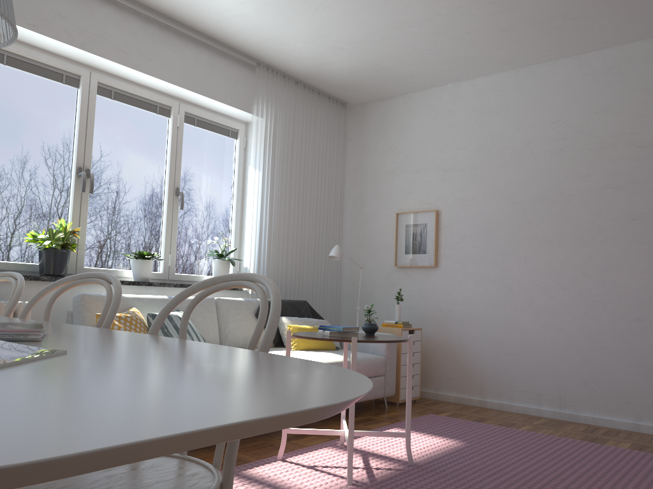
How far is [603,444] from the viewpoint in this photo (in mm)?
3654

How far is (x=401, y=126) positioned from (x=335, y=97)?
75 cm

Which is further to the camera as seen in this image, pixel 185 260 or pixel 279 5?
pixel 185 260

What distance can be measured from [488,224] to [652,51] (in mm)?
1760

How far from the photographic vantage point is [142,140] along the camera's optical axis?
4.38 m

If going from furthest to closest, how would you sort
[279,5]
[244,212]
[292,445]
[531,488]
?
[244,212] > [279,5] > [292,445] > [531,488]

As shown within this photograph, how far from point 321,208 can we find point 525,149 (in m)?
1.95

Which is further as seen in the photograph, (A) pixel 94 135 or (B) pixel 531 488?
(A) pixel 94 135

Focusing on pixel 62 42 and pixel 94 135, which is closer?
pixel 62 42

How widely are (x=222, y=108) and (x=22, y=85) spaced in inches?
62.1

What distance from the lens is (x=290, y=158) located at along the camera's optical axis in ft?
17.0

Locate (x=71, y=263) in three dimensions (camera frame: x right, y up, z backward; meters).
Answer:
(-1.75, -0.06, -3.88)

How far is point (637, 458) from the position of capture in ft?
10.7

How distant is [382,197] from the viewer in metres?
5.64

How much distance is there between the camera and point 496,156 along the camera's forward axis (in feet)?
16.2

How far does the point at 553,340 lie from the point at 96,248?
356cm

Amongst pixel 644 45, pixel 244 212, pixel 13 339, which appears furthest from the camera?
pixel 244 212

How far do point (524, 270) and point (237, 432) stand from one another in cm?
457

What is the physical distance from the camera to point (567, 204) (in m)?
4.51

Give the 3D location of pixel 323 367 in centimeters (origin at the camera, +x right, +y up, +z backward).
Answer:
(0, -16, -78)

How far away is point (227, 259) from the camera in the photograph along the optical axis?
4.66m

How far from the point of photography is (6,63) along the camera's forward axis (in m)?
3.61

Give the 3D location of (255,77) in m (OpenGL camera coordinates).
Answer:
(-0.61, 1.53, -4.88)
